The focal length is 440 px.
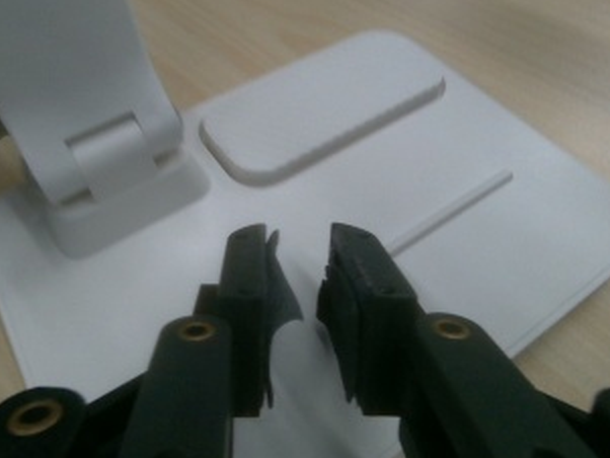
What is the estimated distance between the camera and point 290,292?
0.092 meters

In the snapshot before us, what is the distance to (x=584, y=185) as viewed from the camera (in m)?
0.146

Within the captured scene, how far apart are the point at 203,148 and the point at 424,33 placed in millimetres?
134

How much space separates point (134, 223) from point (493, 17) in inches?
8.02

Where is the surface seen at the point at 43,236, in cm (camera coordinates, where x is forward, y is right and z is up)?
(12.0, -7.6, -0.2)

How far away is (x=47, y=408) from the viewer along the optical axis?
0.054 meters

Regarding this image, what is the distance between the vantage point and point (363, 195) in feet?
0.450

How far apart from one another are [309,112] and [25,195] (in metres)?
0.095

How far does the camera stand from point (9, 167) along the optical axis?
0.158 m

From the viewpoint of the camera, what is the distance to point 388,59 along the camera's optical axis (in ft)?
0.553

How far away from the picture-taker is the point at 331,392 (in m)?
0.101

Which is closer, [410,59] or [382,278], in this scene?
[382,278]

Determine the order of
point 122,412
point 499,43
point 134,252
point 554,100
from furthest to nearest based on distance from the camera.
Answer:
point 499,43
point 554,100
point 134,252
point 122,412

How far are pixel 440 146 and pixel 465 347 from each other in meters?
0.097

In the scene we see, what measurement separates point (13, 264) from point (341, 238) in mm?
92

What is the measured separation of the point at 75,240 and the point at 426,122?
118 mm

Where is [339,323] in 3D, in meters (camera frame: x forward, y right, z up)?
(0.085, 0.006, -0.018)

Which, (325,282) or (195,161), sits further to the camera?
(195,161)

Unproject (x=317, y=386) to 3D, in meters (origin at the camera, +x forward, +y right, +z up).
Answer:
(0.101, 0.003, -0.036)

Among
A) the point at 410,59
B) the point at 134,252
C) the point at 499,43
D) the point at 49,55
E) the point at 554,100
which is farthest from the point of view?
the point at 499,43

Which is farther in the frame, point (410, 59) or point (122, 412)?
point (410, 59)

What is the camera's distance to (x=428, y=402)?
0.067m

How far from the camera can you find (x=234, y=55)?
0.201m
